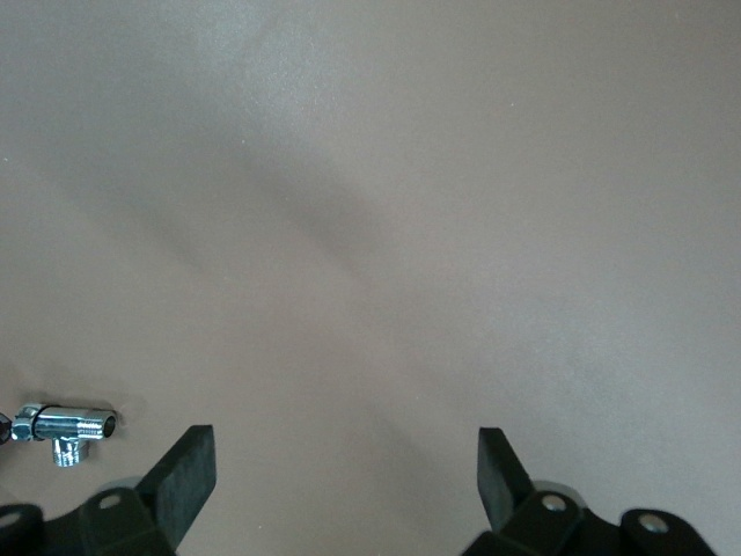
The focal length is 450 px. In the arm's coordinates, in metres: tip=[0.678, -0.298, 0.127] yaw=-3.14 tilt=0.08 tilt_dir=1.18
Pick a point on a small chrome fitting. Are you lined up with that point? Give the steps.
Small chrome fitting: pixel (65, 423)
Going straight down, the gripper lands at: (364, 347)
Error right in the picture ≈ -0.198 m
Error up in the picture ≈ -0.047 m
Picture right, in the arm's axes = (cos(yaw), sin(yaw)) = (cos(-3.14), sin(-3.14)) = (-1.000, -0.002)
Picture up, in the arm's axes = (-sin(yaw), cos(yaw)) = (0.002, -1.000)
Move = error right × picture right + error up × picture up = -0.198 × (-1.000, -0.002) + (-0.047) × (0.002, -1.000) = (0.198, 0.047) m
Goal = tip + move = (0.678, -0.298) + (0.198, 0.047) = (0.876, -0.251) m
Distance to move = √(0.198² + 0.047²) = 0.204 m
Lined up (within 0.02 m)? 0.204 ≥ 0.02, so no
